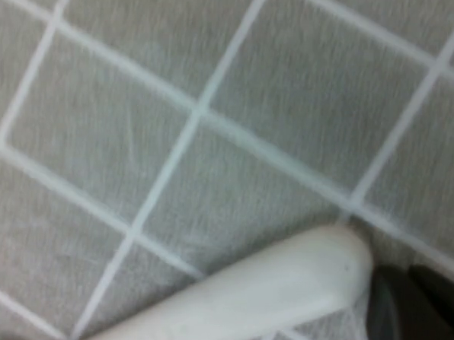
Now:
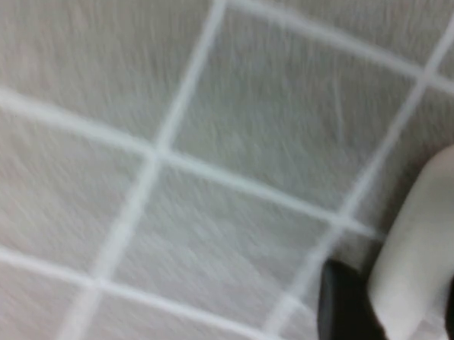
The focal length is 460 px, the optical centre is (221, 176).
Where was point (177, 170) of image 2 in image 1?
[33, 180]
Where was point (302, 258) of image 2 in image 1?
[122, 276]
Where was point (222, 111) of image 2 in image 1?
[71, 139]
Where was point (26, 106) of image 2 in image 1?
out of view
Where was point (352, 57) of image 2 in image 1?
[170, 114]
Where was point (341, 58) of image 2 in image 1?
[162, 114]
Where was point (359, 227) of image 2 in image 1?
[171, 257]
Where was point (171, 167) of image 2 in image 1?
[29, 176]
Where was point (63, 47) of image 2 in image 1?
out of view
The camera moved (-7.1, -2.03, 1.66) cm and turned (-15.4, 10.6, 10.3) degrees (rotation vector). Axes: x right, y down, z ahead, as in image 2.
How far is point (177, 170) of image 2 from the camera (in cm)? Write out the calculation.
In image 1: (33, 180)
Lens distortion: small
With the camera's turn undone = (33, 180) rotated by (15.4, -10.6, -10.3) degrees = (-90, 95)
Disparity in x = -90 - 177 = -267 px
Pixels from centre = -90 - 221 = -311 px
Depth = (focal length * move right - pixels from centre * move ahead) / disparity = (460 * (-7.1) - (-311) * 1.66) / (-267) = (-3266 - (-516.26)) / (-267) = -2749.74 / (-267) = 10.3 cm
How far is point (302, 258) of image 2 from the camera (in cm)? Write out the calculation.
In image 1: (122, 276)
Lens distortion: small
With the camera's turn undone = (122, 276) rotated by (15.4, -10.6, -10.3) degrees = (42, 177)
Disparity in x = 42 - 302 = -260 px
Pixels from centre = 42 - 221 = -179 px
Depth = (focal length * move right - pixels from centre * move ahead) / disparity = (460 * (-7.1) - (-179) * 1.66) / (-260) = (-3266 - (-297.14)) / (-260) = -2968.86 / (-260) = 11.4 cm
